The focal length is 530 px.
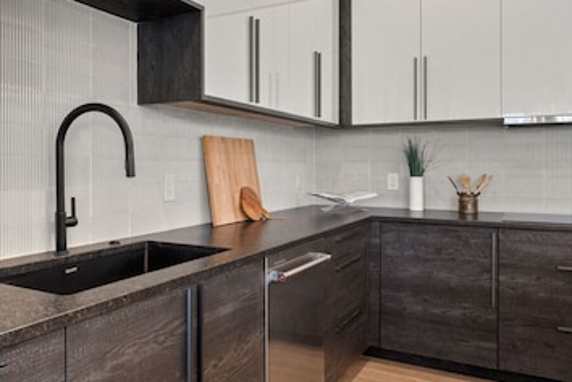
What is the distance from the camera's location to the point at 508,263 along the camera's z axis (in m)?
2.91

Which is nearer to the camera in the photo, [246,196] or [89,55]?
[89,55]

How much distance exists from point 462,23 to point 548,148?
35.2 inches

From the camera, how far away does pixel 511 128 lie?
3.39 meters

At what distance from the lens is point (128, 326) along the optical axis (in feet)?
4.14

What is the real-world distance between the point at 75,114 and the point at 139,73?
499 mm

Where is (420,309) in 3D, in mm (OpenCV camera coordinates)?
(733, 651, 3102)

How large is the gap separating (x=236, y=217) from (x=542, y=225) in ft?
5.04

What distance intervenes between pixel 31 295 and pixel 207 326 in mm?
550

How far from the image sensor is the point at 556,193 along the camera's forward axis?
3314 mm

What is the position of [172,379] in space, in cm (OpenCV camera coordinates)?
(-31, 50, 144)

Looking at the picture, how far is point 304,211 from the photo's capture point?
3.45 meters

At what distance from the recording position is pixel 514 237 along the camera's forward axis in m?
2.89

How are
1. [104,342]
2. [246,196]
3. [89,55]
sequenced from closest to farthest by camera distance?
1. [104,342]
2. [89,55]
3. [246,196]

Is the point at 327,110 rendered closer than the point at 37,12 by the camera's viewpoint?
No

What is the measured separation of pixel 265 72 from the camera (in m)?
2.55

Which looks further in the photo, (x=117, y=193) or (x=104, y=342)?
(x=117, y=193)

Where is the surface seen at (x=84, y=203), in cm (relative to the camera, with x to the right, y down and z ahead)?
(-74, 4, 189)

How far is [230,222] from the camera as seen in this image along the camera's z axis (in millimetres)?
2693

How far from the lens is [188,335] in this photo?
58.7 inches

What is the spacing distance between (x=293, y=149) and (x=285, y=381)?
1.76m

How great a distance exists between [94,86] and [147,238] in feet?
2.07

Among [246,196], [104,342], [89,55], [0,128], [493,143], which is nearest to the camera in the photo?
[104,342]
